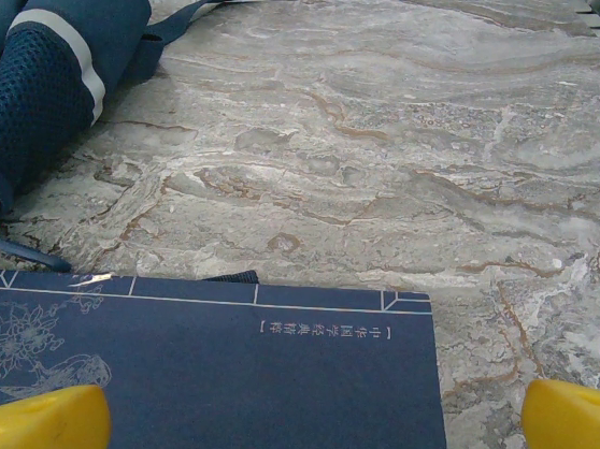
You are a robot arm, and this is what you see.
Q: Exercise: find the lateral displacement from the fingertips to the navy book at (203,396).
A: 3.8 centimetres left
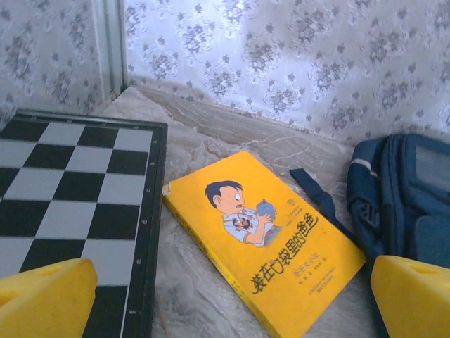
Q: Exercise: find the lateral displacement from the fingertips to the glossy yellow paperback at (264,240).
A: 3.5 centimetres right
